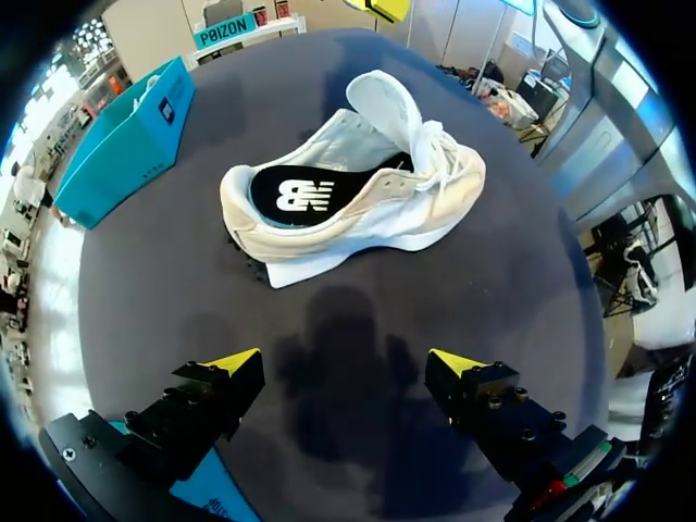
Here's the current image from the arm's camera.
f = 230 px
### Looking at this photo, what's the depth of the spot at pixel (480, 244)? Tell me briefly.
It's 9.8 inches away.

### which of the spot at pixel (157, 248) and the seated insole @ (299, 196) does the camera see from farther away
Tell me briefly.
The spot at pixel (157, 248) is the more distant one.

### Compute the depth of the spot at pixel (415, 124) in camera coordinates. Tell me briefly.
Estimated at 4.4 inches.

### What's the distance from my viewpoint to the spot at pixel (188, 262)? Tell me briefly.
Roughly 9.4 inches from the viewpoint.

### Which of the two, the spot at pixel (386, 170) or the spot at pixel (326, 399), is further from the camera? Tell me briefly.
The spot at pixel (326, 399) is farther.

